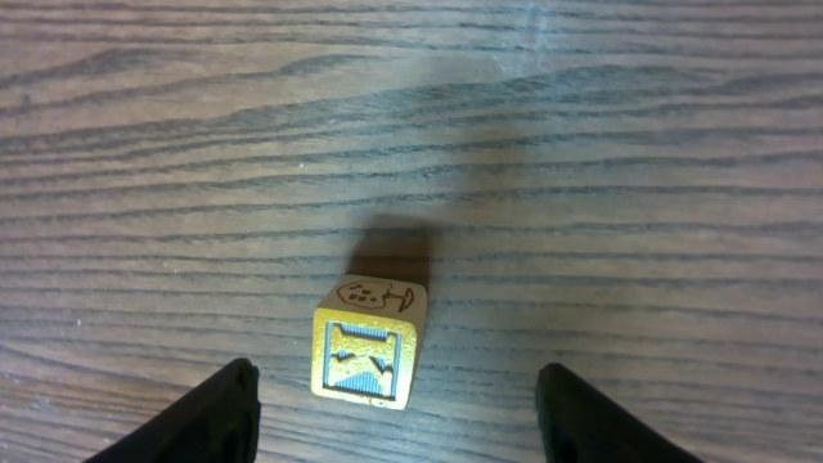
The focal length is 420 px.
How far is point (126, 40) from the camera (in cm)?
14.2
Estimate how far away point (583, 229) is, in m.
0.134
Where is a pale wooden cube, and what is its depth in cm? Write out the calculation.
Pixel: (369, 314)
Opposite edges: (356, 401), (376, 278)
Apparent span = sqrt((376 - 356)**2 + (401 - 278)**2) = 125 px
Actual span ~ 3.9 cm
Depth = focal length * actual span / apparent span = 420 * 3.9 / 125 = 13.1 cm
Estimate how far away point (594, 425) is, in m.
0.067
